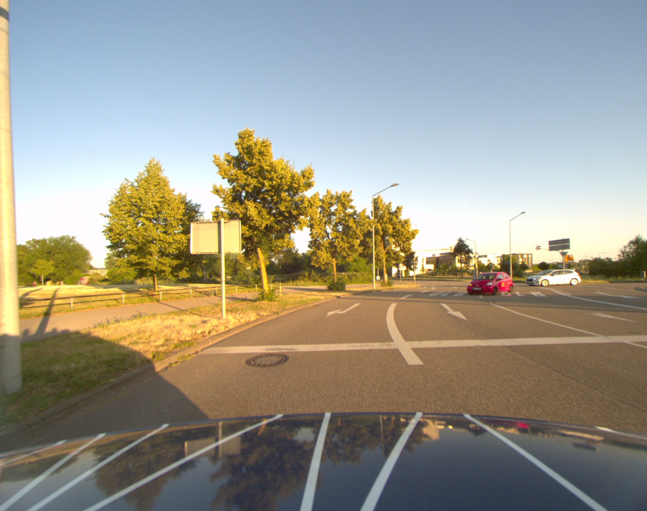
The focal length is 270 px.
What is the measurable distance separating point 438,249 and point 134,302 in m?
40.0

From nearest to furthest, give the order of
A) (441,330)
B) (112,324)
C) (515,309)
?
(441,330)
(112,324)
(515,309)

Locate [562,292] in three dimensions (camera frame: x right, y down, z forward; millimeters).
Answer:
(15751, 2423, 17308)

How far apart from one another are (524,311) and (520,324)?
8.99 feet

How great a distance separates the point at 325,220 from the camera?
24.9 meters

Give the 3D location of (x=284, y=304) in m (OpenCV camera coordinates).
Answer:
(-2.15, 2.69, 14.71)

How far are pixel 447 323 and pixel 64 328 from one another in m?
12.3

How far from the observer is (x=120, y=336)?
742cm

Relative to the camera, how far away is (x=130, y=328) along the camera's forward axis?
8.46m

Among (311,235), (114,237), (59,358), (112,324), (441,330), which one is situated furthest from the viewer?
(311,235)

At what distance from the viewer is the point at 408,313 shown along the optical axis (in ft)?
34.0

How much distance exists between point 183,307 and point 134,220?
7.33m

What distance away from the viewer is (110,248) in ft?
59.4

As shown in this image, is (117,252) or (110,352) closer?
(110,352)

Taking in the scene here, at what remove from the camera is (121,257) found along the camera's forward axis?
17887 mm

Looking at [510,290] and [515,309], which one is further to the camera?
[510,290]

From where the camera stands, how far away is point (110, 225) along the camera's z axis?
1606cm

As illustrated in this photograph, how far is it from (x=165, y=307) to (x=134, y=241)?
7491mm

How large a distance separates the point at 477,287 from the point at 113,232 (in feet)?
72.9

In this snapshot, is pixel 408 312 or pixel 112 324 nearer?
pixel 112 324

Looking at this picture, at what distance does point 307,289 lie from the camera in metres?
27.1

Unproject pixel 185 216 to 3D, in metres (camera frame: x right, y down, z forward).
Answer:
(-9.26, -2.61, 18.70)

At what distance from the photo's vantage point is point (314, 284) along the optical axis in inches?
1444
